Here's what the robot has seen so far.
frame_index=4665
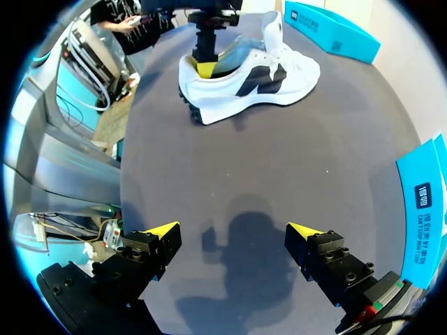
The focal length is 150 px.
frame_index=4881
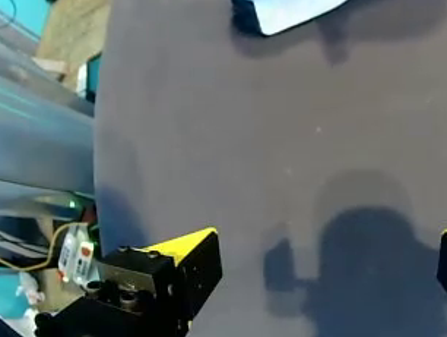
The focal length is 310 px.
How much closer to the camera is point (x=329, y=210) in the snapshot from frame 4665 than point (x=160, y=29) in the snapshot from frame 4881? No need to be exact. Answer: 11 cm
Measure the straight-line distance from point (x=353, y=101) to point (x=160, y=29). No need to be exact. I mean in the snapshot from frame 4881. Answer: 22 cm
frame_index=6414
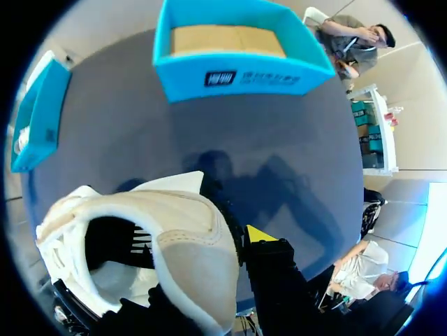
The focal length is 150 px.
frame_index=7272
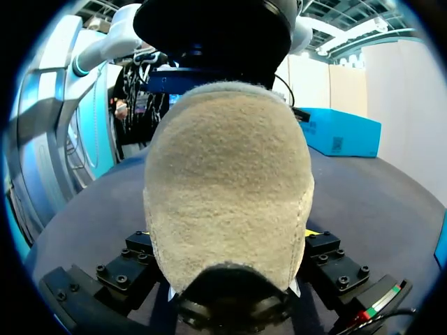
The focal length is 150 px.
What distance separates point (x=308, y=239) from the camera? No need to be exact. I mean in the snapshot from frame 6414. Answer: 37 cm
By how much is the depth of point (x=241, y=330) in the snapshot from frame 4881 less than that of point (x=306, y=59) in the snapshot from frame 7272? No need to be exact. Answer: 141 cm
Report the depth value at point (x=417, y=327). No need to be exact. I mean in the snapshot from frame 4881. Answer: 17 cm
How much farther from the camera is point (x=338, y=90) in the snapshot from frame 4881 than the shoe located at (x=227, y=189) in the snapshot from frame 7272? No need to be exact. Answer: 16 cm
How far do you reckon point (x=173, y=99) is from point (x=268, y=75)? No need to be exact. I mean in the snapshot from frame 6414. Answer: 21 cm
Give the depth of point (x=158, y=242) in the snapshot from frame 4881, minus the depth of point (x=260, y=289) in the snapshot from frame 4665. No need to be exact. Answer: 9 cm
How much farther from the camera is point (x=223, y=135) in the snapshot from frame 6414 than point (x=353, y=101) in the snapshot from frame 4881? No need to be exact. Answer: 10 cm
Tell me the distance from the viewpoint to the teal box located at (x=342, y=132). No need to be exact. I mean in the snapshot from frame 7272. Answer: 34 cm
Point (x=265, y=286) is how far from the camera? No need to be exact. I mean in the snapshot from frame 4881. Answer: 22 cm
